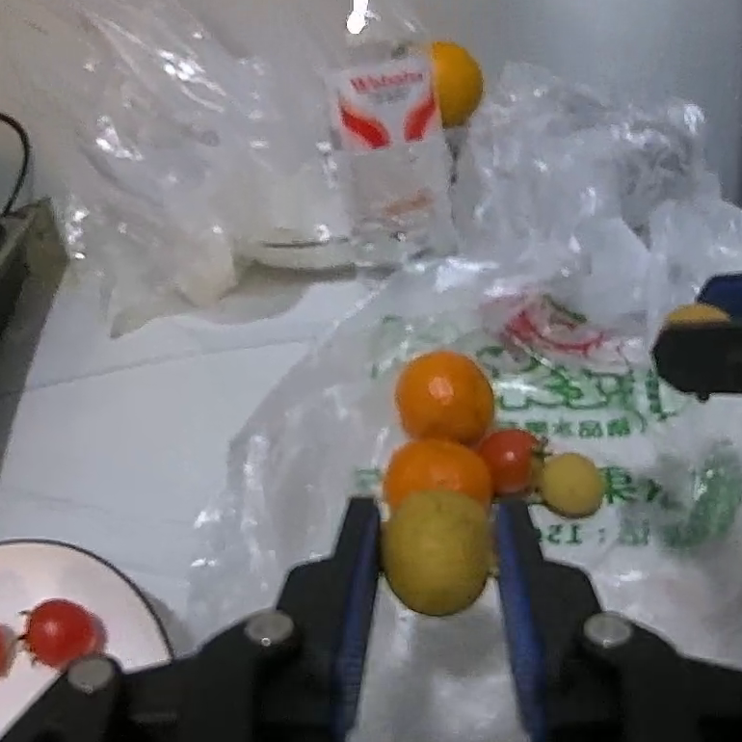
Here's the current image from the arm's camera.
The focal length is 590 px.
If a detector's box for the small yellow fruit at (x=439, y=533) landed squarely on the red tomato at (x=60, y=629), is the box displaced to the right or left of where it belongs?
left
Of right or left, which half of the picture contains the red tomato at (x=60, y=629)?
left
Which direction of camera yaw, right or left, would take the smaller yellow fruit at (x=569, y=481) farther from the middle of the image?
left
